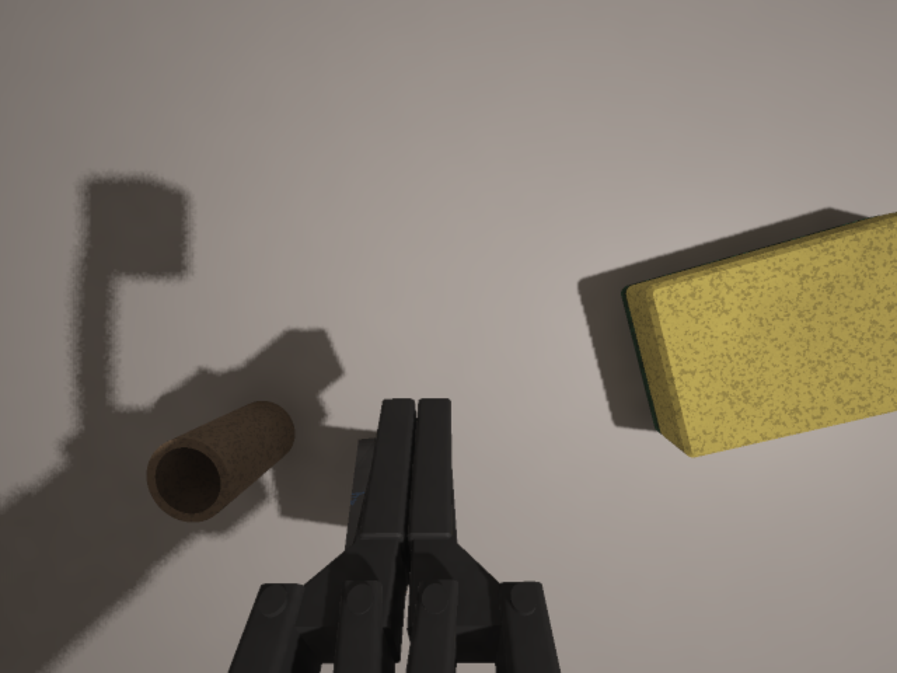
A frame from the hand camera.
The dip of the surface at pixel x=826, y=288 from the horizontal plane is 0°.
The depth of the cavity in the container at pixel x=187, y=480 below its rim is 49 mm.
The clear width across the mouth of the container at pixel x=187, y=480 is 27 mm.
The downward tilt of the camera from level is 82°.
